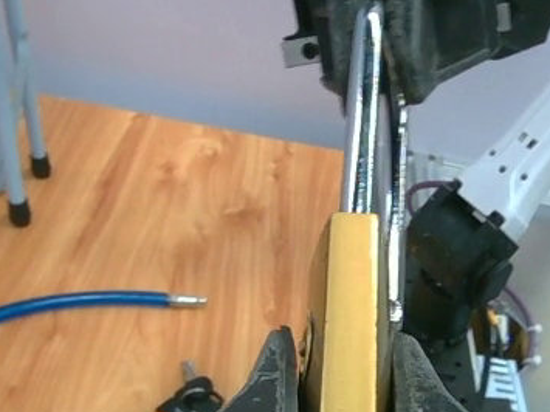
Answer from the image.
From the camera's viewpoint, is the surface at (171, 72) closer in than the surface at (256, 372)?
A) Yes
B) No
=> B
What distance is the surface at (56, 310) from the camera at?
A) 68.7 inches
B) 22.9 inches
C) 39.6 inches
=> B
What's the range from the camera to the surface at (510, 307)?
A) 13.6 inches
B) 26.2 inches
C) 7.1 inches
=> B
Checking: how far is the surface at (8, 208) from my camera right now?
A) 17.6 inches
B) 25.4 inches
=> B
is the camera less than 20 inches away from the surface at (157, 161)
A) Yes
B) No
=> B
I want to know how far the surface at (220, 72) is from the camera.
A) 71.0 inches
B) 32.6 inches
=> B
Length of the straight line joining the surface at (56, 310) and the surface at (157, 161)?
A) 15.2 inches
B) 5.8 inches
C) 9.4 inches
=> C
